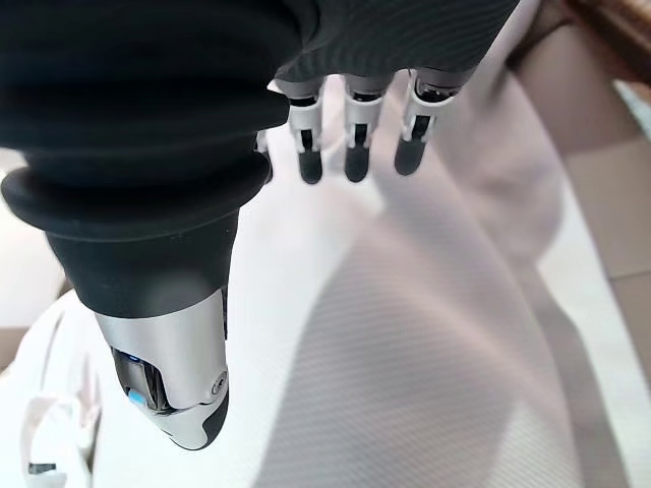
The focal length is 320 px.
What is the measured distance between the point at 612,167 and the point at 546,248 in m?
0.074

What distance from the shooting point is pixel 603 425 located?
0.599 feet

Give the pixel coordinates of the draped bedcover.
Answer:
(407,337)

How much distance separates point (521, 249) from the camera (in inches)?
8.49

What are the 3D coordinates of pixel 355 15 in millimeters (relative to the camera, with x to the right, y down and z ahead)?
(9, -48, 63)

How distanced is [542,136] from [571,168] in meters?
0.032

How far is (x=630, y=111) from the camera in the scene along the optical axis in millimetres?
223

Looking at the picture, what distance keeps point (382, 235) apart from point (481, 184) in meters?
0.109

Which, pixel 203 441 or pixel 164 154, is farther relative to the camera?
pixel 203 441

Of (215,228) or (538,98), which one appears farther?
(538,98)

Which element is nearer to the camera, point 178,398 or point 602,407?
point 178,398

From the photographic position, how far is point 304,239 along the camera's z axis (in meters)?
0.178

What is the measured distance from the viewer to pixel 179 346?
7.0cm

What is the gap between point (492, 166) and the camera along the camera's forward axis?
0.785 feet

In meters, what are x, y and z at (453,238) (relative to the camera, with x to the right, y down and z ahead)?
(0.084, -0.012, 0.189)

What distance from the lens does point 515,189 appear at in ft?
0.758

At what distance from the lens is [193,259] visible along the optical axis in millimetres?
61

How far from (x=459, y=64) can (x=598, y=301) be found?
0.201 metres
